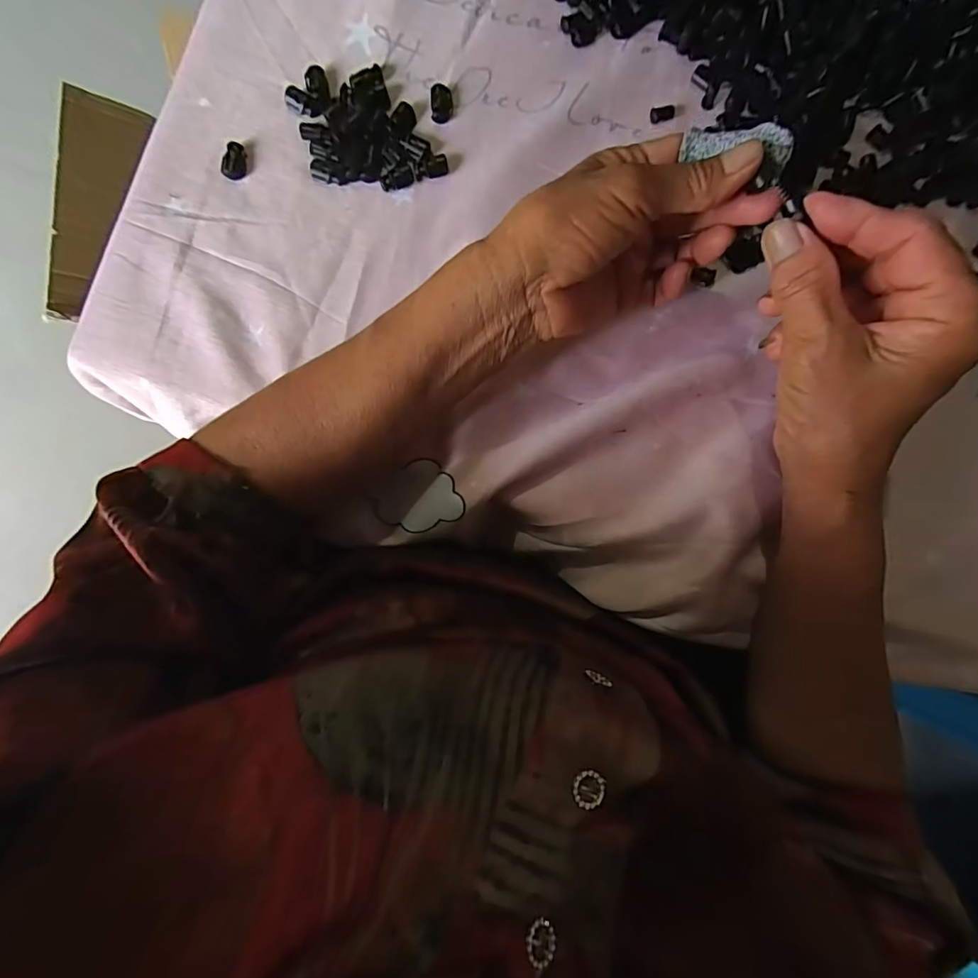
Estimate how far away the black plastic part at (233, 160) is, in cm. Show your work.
Edges: (234, 140), (234, 181)
True size ~ 2.5 cm
Apparent size = 181 - 140 = 41 px
Focal length ~ 490 px
Distance from the camera = focal length * true size / apparent size = 490 * 2.5 / 41 = 29.9 cm
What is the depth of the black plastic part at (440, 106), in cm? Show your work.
Edges: (440, 83), (443, 123)
True size ~ 2.6 cm
Apparent size = sqrt((443 - 440)**2 + (123 - 83)**2) = 40 px
Distance from the camera = focal length * true size / apparent size = 490 * 2.6 / 40 = 31.9 cm
